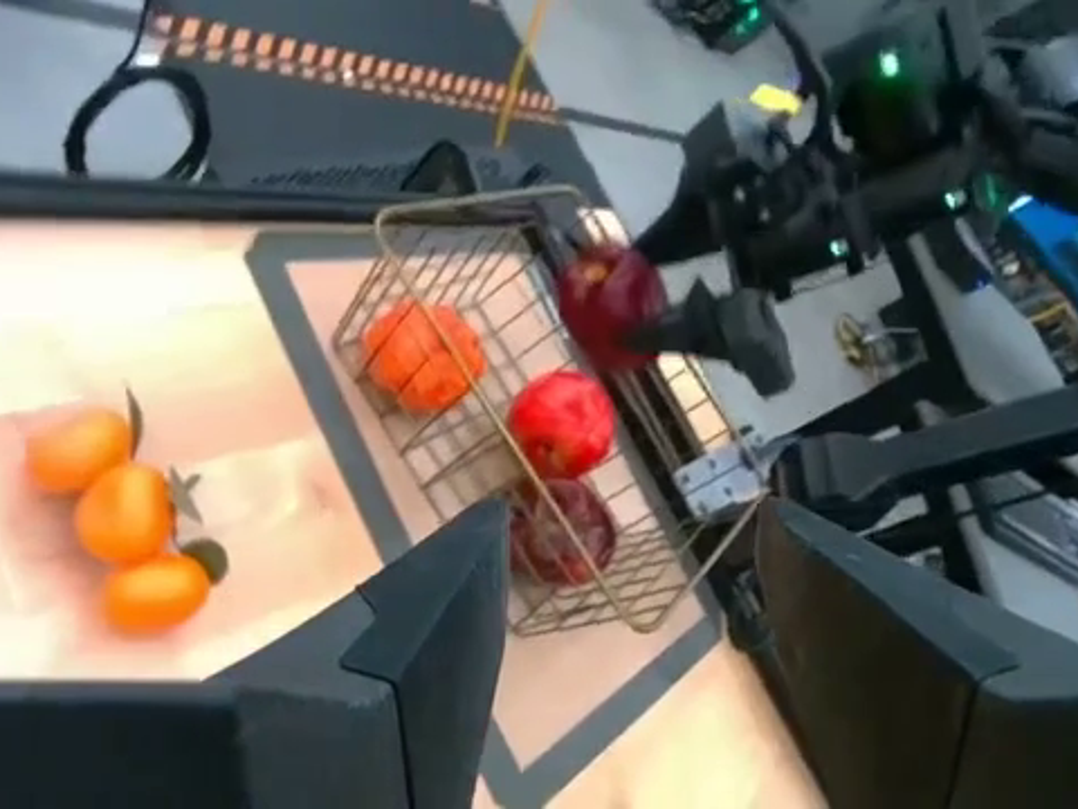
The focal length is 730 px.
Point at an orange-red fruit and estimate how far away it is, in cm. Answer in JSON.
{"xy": [122, 508], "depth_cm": 31.8}
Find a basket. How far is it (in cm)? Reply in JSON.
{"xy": [477, 248], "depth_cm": 64.3}
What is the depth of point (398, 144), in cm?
203.9
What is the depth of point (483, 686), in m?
0.089
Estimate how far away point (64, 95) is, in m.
1.428
